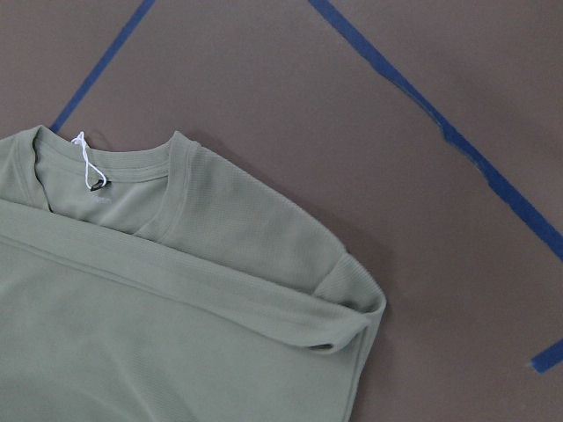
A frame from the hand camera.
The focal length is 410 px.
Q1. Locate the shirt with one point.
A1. <176, 334>

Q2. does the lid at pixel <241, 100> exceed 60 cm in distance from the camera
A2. I'd need a view that shows the lid, and this one doesn't.

